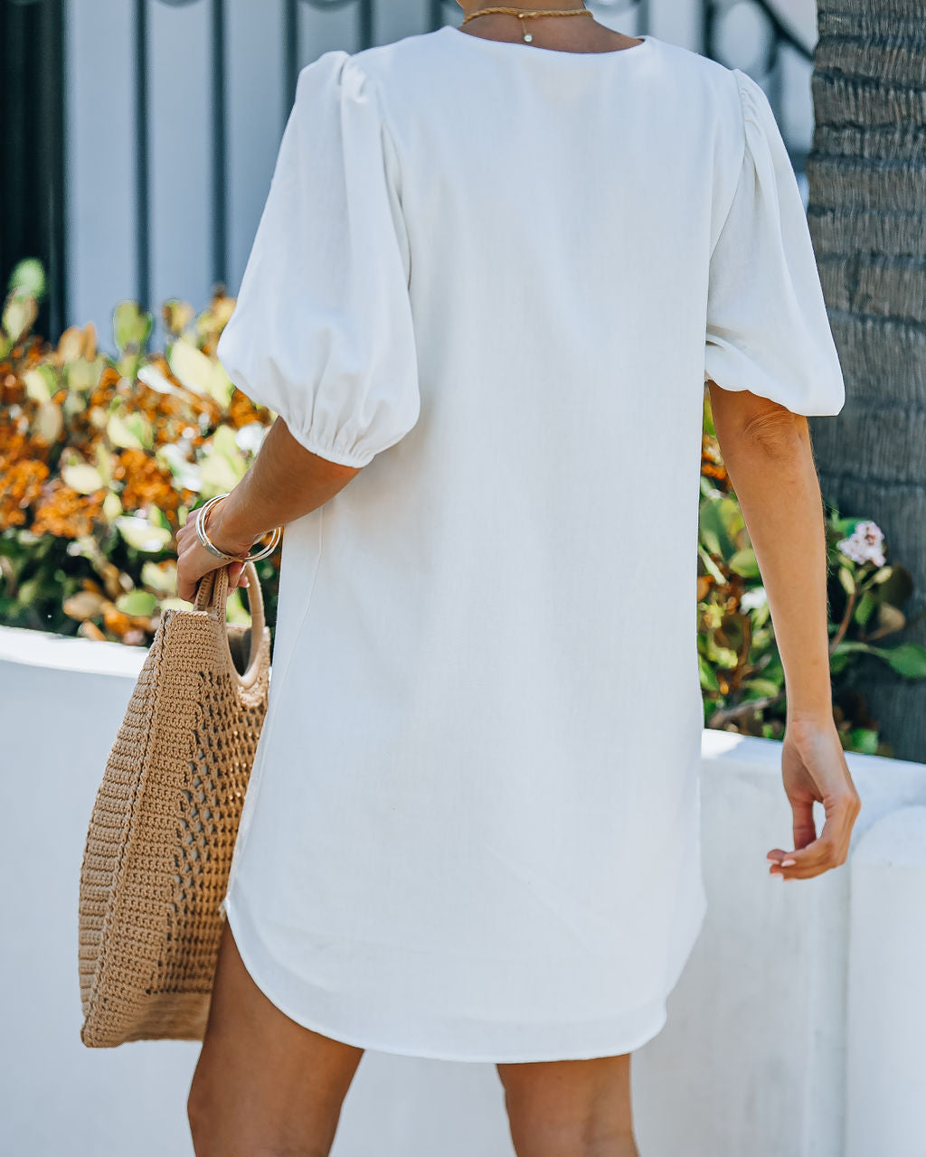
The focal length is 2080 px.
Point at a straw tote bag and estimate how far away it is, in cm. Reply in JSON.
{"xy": [172, 823], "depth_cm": 181.9}
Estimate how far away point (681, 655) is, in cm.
169.6
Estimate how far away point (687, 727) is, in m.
1.72
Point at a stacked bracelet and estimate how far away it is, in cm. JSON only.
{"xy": [222, 553], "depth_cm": 177.9}
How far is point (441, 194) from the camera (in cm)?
158.1
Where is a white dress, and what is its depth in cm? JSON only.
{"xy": [503, 525], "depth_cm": 161.1}
